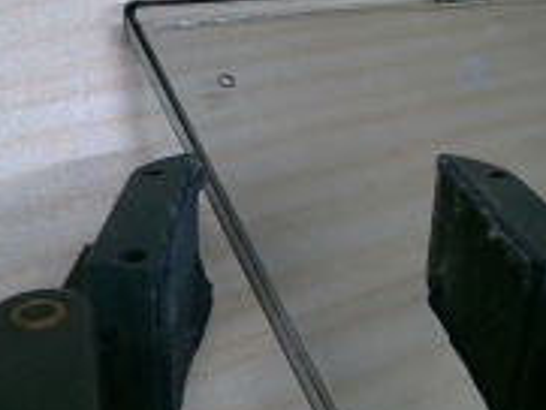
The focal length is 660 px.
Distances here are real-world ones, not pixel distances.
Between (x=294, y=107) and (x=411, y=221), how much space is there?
35mm

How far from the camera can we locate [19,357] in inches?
2.47

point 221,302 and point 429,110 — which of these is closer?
point 221,302

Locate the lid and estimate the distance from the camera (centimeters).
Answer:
(360, 88), 14.4 centimeters

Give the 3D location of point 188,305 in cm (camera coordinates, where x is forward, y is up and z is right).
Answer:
(8.8, -1.4, -1.1)

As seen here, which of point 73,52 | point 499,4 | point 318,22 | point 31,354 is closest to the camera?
point 31,354

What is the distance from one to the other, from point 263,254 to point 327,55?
48 millimetres

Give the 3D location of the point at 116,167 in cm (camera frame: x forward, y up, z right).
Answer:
(11.2, 0.6, -2.7)

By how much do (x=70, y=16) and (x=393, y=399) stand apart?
9.3 cm

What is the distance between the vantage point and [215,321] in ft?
0.374

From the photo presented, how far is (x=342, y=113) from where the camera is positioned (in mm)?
139

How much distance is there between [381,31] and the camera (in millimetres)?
151

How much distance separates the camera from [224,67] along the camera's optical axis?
128 mm

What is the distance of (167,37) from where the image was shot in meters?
0.124

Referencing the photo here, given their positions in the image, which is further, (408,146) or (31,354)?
(408,146)

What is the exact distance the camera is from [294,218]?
127 millimetres

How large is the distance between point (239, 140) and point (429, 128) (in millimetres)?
50

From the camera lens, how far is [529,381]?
3.03 inches
